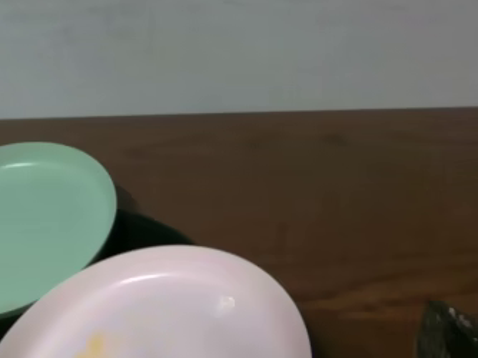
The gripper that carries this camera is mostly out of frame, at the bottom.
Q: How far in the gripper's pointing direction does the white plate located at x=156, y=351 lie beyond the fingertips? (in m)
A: 0.135 m
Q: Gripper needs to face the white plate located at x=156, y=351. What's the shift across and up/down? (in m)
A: 0.011 m left, then 0.135 m down
